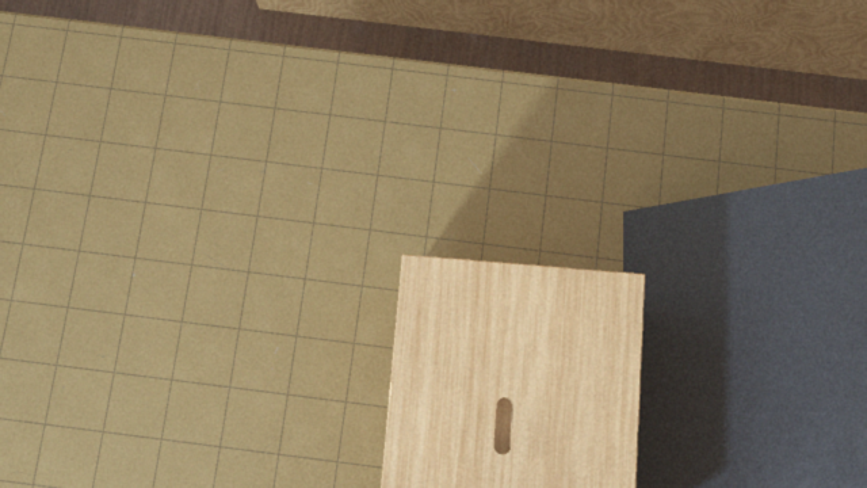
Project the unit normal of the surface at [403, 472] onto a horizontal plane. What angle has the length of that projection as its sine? approx. 0°
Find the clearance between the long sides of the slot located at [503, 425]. approx. 0.3 inches
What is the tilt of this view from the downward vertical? approx. 11°
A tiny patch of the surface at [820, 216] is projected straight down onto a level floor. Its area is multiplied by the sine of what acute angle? approx. 40°
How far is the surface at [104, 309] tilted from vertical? approx. 90°
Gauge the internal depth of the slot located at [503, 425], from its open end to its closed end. approx. 0.3 inches
